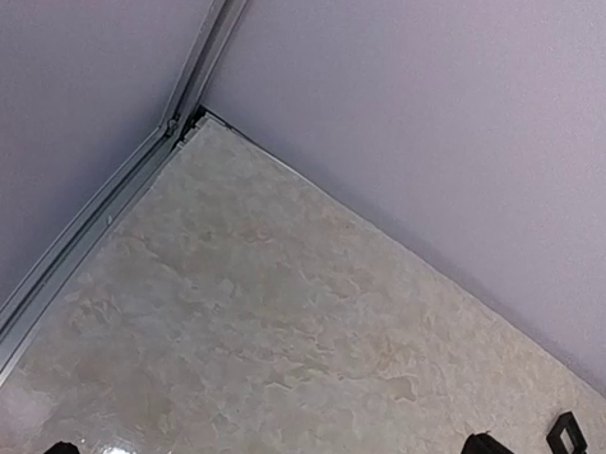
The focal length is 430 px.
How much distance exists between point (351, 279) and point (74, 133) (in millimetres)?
327

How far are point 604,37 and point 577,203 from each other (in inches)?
8.05

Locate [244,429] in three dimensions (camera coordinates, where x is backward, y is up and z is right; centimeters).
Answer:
(-34.3, -16.8, -4.7)

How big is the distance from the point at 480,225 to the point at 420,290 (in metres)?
0.114

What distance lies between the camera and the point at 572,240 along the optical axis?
20.02 inches

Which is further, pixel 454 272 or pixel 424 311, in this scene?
pixel 454 272

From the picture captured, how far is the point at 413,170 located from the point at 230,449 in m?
0.368

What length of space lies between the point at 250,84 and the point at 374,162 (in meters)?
0.174

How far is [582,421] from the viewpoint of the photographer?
0.586 metres

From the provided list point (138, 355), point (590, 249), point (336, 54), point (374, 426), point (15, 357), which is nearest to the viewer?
point (15, 357)

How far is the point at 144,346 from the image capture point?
341 millimetres

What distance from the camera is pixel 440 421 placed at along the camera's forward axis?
44.8 cm

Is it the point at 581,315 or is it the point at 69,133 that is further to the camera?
the point at 581,315

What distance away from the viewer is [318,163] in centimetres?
55.8

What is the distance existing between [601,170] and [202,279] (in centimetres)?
45.5

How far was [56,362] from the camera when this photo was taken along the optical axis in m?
0.295

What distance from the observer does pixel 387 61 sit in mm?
443

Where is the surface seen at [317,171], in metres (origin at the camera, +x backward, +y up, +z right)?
(-0.565, 0.070, 0.018)

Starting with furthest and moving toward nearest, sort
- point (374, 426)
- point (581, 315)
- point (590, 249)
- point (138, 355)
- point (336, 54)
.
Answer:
1. point (581, 315)
2. point (590, 249)
3. point (336, 54)
4. point (374, 426)
5. point (138, 355)

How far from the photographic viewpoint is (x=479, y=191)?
0.512m

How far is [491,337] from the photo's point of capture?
0.571 m

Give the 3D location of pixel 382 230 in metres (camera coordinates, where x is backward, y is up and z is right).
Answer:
(-0.596, -0.004, 0.107)

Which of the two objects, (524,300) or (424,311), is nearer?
(424,311)
